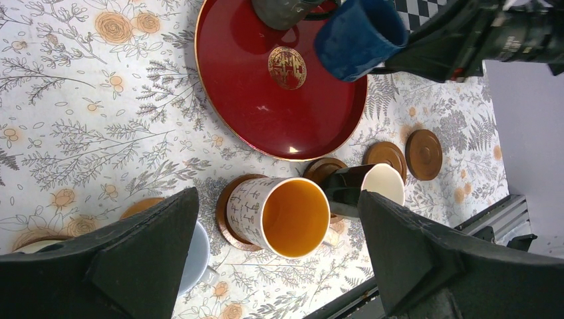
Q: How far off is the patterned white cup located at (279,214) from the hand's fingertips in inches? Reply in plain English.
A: approx 10.0 inches
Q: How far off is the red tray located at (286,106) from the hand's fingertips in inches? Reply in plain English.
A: approx 12.6 inches
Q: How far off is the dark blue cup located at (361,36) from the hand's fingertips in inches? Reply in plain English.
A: approx 10.0 inches
